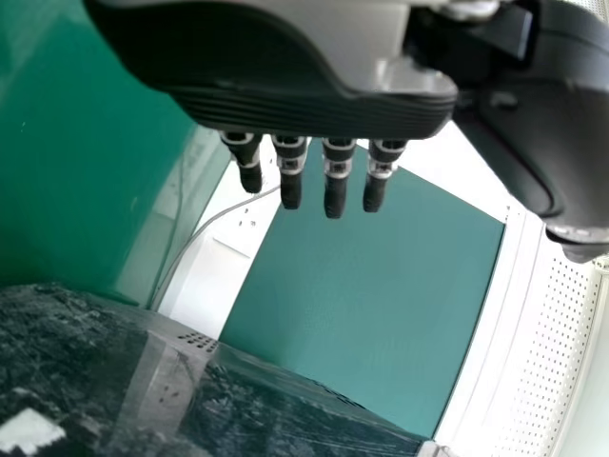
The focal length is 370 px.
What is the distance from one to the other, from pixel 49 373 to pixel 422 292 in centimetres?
68.2

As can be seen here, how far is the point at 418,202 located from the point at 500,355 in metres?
0.395

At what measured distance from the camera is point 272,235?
2.145ft

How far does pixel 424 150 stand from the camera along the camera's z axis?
748 mm

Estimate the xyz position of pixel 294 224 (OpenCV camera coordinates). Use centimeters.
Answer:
(-3.3, 1.3, 66.6)

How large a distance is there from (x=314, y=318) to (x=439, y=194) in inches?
14.22

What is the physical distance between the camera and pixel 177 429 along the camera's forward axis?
0.112m

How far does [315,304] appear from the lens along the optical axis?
651 mm

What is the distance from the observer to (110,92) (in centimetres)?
20.7

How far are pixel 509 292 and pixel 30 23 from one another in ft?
2.891

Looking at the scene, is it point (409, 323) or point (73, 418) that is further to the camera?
point (409, 323)

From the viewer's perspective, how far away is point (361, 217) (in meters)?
0.687

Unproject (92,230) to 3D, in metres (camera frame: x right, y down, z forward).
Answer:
(-0.168, 0.010, 0.251)

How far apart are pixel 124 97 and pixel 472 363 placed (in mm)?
774

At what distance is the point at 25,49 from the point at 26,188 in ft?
0.241

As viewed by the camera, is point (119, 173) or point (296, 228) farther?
point (296, 228)

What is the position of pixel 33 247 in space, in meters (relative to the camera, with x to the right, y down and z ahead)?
(-0.165, 0.018, 0.179)

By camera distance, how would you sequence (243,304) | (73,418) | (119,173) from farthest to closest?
(243,304), (119,173), (73,418)

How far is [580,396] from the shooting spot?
731mm

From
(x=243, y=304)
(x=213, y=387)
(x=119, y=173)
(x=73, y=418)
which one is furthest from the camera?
(x=243, y=304)

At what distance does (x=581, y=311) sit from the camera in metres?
0.792

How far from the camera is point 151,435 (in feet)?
0.329
